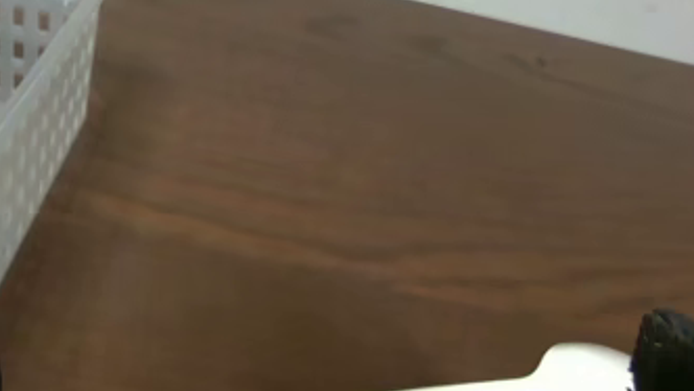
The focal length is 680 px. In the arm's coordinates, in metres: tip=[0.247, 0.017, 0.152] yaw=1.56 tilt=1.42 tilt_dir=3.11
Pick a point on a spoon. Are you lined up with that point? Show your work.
Spoon: at (584, 379)
Where the gripper would land if lowered straight down: below the image
Gap right in the image: about 0.159 m
Gap up in the image: about 0.134 m
Image right, in the arm's axes = (cos(yaw), sin(yaw)) = (cos(1.56), sin(1.56)) = (0.011, 1.000)
Image up, in the arm's axes = (-sin(yaw), cos(yaw)) = (-1.000, 0.011)
Move = gap right * image right + gap up * image up = 0.159 * (0.011, 1.000) + 0.134 * (-1.000, 0.011) = (-0.132, 0.160) m
Target = tip + move = (0.247, 0.017) + (-0.132, 0.160) = (0.115, 0.177) m
Distance to move = sqrt((-0.132)^2 + 0.160^2) = 0.207 m
Lined up (within 0.02 m)? 0.207 >= 0.02, so no
